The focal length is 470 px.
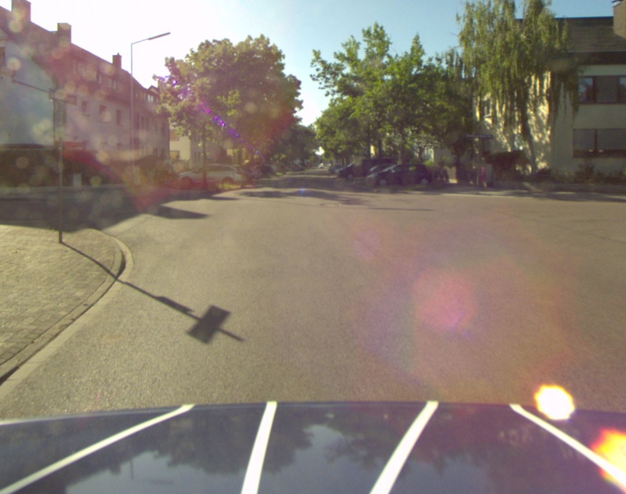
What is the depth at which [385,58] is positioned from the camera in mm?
31305

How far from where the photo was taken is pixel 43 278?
6.58 meters

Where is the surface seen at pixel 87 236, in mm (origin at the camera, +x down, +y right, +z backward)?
(-232, -4930, -10050)

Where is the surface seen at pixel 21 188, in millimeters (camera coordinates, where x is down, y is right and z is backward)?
(-2816, -14363, -22001)

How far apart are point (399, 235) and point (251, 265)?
14.2ft

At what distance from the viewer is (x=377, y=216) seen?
14.4 meters

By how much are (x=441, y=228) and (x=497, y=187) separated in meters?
15.0

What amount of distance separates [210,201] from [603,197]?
1632 cm

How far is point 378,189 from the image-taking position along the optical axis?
28175mm

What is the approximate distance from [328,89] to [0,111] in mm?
22302

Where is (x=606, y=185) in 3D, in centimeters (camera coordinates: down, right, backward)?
(-273, 1222, -2092)

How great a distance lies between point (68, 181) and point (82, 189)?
812 millimetres

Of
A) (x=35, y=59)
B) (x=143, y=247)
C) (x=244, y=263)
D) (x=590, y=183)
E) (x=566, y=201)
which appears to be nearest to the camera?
(x=244, y=263)

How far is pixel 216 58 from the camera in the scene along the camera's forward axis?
37.0 metres

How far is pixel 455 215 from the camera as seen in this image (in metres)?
14.7

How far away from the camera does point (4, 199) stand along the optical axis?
19795 mm

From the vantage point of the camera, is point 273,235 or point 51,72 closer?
point 273,235

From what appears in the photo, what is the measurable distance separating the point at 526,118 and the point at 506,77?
219 centimetres

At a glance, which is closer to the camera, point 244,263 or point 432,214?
point 244,263

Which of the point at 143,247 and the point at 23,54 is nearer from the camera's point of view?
the point at 143,247

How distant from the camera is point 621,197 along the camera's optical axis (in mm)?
20631

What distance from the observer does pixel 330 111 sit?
6455cm

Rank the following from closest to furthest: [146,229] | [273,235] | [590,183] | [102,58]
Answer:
[273,235] → [146,229] → [590,183] → [102,58]
